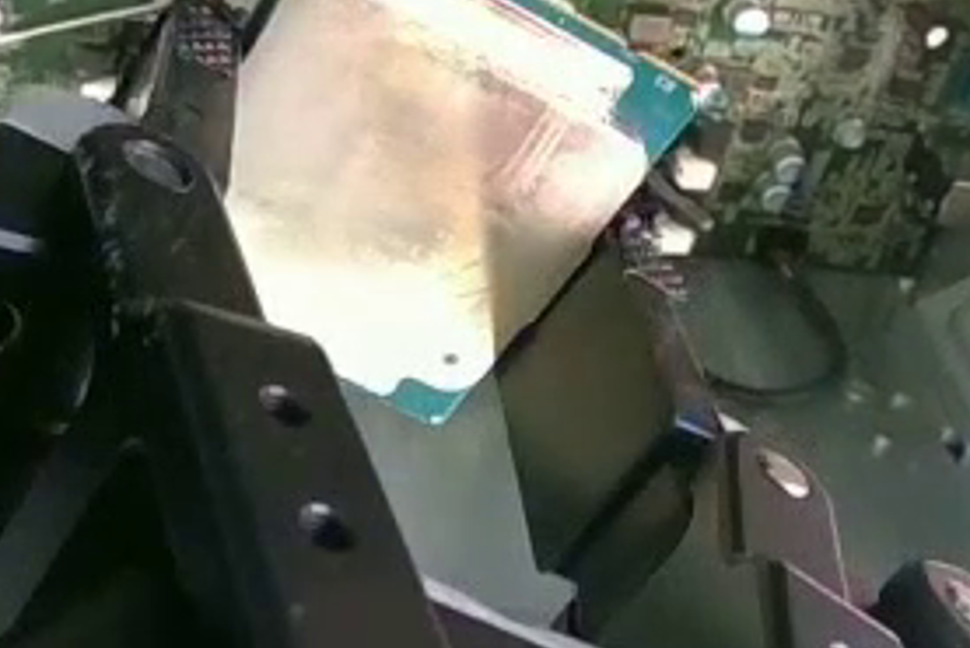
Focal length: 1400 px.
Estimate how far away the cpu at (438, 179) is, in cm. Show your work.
Real span ≈ 4.2 cm
Edge pixels: (245, 53), (574, 268)
Apparent span = √((574 - 245)² + (268 - 53)²) = 393 px
Distance = focal length · real span / apparent span = 1400 · 4.2 / 393 = 15.0 cm
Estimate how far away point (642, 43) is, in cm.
33.5
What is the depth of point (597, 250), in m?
0.15
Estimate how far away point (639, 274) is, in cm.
14.2
